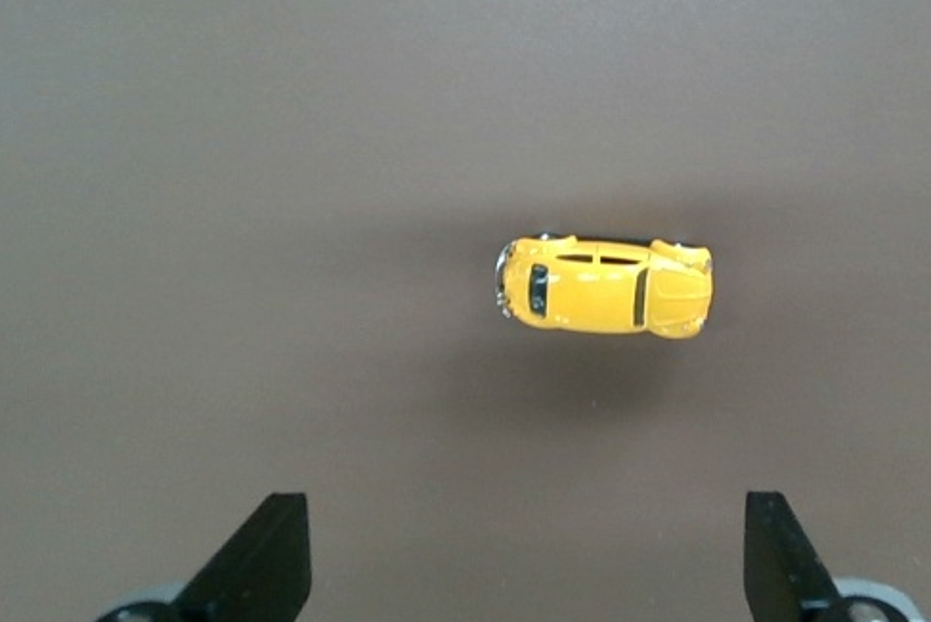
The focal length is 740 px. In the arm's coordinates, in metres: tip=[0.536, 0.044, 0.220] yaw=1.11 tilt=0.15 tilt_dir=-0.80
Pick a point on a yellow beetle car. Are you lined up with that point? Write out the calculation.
Yellow beetle car: pixel (559, 282)
Going straight down, the gripper lands at: (574, 263)
Error right in the image ≈ -0.008 m
Error up in the image ≈ -0.009 m
Image right, in the arm's axes = (cos(yaw), sin(yaw)) = (cos(1.11), sin(1.11)) = (0.445, 0.896)
Image up, in the arm's axes = (-sin(yaw), cos(yaw)) = (-0.896, 0.445)
Move = error right * image right + error up * image up = -0.008 * (0.445, 0.896) + (-0.009) * (-0.896, 0.445) = (0.005, -0.011) m
Target = tip + move = (0.536, 0.044) + (0.005, -0.011) = (0.541, 0.033) m
Length of the move = sqrt(0.005^2 + (-0.011)^2) = 0.012 m
Lined up (within 0.02 m)? 0.012 < 0.02, so yes
